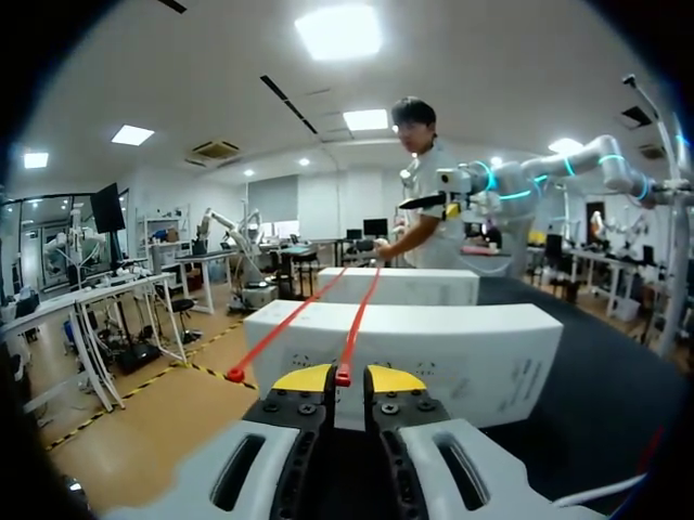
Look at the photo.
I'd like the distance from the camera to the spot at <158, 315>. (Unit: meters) 2.289 meters
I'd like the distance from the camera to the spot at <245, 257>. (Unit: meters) 2.654 meters
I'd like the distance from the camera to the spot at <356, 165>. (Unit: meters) 4.979 meters
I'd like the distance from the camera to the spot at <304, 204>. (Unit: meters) 5.421 meters
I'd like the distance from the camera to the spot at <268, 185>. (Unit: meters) 5.443 meters
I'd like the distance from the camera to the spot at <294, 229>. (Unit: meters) 5.576 meters
